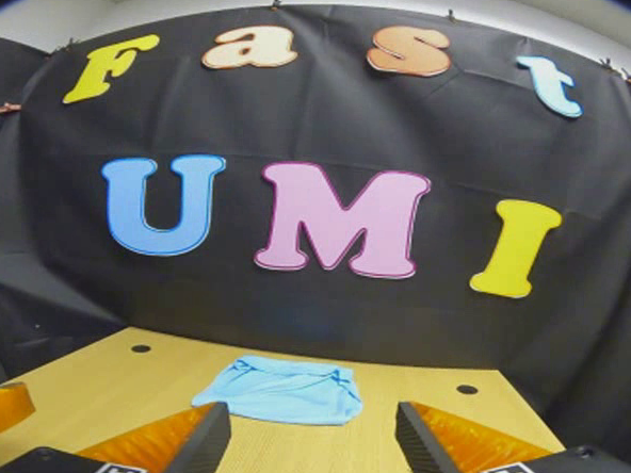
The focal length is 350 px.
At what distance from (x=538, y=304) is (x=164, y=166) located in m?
1.02

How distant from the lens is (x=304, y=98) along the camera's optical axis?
0.71 meters

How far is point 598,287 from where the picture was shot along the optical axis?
0.71 m

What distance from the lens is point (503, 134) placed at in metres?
0.67

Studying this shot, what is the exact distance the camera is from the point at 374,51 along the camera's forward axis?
2.202 feet

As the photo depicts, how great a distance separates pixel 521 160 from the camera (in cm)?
67.9

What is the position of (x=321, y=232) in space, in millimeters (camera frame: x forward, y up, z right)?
(761, 10, 13)

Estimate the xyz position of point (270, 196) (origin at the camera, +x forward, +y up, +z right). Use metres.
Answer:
(0.762, 0.104, -0.102)

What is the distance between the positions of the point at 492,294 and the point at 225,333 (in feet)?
2.32

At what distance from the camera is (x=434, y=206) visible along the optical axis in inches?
28.58

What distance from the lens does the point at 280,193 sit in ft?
2.46

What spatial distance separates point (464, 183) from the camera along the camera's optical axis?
27.87 inches

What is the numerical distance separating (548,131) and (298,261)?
72.0 cm

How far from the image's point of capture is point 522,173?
68.5 centimetres

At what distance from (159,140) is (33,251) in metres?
0.49

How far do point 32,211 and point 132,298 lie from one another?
0.40m

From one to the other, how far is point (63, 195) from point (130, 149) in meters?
0.22

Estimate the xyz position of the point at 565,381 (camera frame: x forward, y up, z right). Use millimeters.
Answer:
(777, -498, 812)
